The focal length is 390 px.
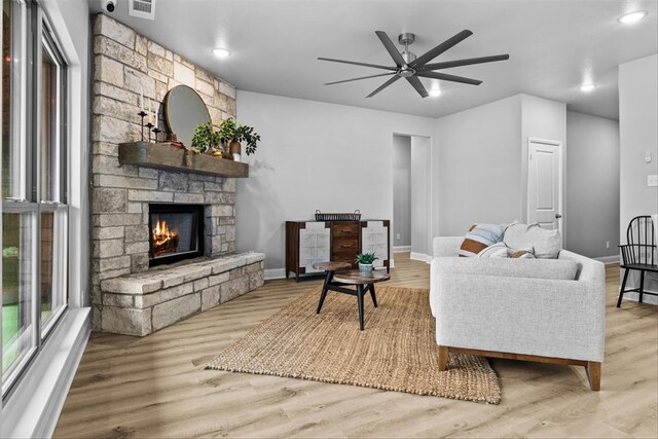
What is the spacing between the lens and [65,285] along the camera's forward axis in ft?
8.73

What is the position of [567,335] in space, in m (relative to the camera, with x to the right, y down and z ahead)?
(1.28, 0.62, 2.09)

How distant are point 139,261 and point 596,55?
4.98 metres

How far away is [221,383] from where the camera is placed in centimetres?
216

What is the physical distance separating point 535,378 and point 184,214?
3628 millimetres

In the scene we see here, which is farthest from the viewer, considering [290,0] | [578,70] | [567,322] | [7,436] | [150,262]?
[578,70]

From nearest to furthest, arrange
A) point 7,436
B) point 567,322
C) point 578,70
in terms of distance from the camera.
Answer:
point 7,436 → point 567,322 → point 578,70

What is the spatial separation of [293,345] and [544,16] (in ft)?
10.9

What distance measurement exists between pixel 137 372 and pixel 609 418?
2.50 m

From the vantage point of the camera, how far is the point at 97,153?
311cm

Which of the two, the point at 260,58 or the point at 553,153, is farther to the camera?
the point at 553,153

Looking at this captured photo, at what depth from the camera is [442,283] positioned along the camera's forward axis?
225 cm

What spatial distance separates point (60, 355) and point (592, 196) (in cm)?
765

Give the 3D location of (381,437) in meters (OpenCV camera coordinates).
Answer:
(0.23, 0.94, 1.67)

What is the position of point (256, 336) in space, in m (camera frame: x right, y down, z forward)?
(-0.54, 0.88, 2.91)

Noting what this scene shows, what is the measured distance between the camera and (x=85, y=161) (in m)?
2.96

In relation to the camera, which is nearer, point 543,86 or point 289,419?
point 289,419

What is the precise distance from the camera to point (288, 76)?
4.70m

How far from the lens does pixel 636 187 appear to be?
426cm

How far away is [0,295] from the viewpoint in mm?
1229

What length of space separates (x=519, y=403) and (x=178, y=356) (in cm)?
206

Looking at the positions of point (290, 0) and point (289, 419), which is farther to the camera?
point (290, 0)

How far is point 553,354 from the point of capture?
2115 mm
